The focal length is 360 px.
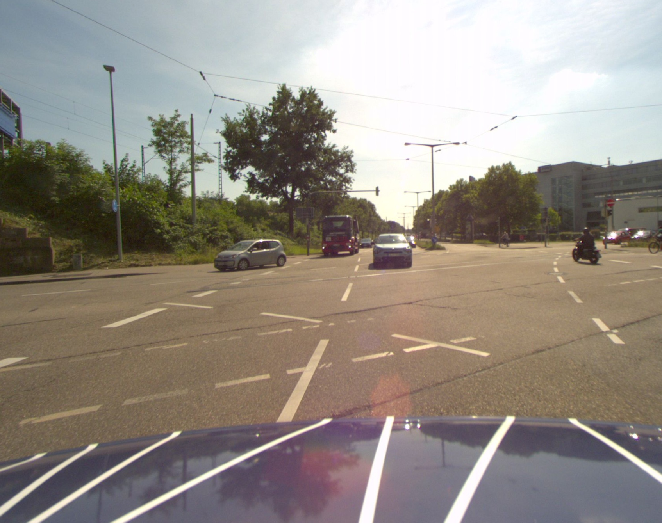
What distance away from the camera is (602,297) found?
734 centimetres

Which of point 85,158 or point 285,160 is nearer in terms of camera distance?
point 85,158

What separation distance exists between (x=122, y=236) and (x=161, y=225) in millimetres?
1996

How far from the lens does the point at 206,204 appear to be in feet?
102

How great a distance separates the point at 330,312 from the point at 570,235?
59564 millimetres

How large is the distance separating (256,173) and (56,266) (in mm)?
33852

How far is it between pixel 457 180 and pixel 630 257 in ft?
187

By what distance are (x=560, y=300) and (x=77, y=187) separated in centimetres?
2518

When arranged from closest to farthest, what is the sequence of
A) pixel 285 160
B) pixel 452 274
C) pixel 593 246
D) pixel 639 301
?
pixel 639 301 < pixel 452 274 < pixel 593 246 < pixel 285 160

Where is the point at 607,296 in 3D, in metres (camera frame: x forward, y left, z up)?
(7.48, -6.58, -0.86)

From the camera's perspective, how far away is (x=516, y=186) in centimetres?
6351

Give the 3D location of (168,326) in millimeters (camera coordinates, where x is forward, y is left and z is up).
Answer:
(7442, 2936, -1191)

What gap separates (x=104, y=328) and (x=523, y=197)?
7353 cm

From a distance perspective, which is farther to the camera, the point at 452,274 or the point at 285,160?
the point at 285,160

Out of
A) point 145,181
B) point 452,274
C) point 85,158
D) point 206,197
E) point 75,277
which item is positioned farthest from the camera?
point 206,197

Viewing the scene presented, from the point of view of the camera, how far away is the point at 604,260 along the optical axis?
13065 mm

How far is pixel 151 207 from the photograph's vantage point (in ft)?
75.9

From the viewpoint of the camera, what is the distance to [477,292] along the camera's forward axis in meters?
8.79

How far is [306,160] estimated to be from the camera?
4327cm

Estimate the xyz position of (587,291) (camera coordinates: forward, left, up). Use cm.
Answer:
(817, -658, -78)

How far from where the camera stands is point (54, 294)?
42.2ft

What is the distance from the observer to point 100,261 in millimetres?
20336

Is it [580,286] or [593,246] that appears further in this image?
[593,246]
